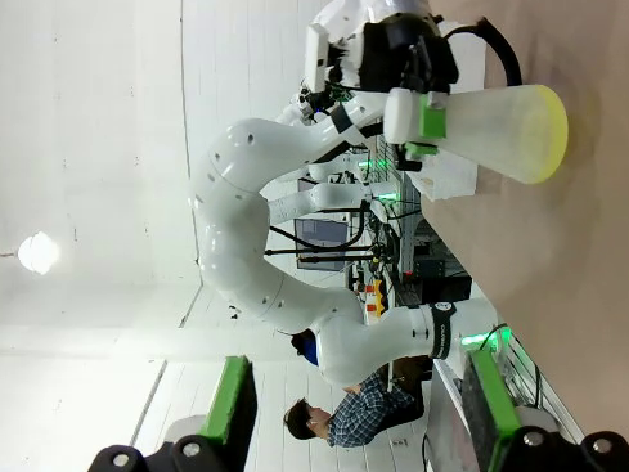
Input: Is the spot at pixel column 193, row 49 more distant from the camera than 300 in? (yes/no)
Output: No
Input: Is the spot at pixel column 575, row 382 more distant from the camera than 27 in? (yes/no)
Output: No
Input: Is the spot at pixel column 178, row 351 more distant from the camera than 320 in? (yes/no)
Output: No
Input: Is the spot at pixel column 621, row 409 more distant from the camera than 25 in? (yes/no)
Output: No
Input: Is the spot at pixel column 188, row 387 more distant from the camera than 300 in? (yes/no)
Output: No
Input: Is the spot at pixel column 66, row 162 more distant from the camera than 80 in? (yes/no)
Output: Yes
